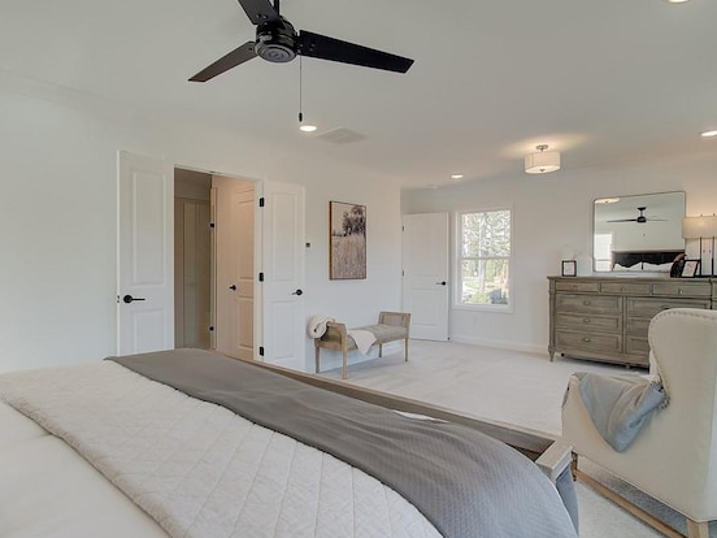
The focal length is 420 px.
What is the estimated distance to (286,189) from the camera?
4.53 m

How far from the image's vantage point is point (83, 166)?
3.16 metres

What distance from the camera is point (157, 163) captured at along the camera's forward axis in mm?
3489

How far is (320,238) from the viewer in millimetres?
5055

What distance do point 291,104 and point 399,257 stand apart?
3.30 metres

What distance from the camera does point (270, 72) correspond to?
9.07 feet

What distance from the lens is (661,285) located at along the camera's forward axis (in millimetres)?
4701

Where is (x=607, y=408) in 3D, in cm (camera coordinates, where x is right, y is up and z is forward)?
(122, -69, 210)

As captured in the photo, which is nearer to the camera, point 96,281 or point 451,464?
point 451,464

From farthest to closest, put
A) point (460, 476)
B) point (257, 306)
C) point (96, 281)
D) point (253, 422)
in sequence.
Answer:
point (257, 306), point (96, 281), point (253, 422), point (460, 476)

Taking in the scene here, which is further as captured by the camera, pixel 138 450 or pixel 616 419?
pixel 616 419

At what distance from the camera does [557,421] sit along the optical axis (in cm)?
331

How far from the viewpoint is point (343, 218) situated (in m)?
5.31

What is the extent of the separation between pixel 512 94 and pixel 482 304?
4091mm

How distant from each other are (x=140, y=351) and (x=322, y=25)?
2.69 meters

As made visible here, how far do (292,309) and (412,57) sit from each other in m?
2.82

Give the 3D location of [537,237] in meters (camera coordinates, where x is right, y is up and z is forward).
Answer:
(2.55, 0.45, 6.11)

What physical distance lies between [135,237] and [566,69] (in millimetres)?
3339

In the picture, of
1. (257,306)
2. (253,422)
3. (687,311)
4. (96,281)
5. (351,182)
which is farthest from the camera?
(351,182)

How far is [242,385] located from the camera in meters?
1.70

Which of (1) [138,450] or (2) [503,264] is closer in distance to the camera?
(1) [138,450]

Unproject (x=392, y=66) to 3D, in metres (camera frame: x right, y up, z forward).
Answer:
(0.16, 0.94, 1.99)

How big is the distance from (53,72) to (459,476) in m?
3.40
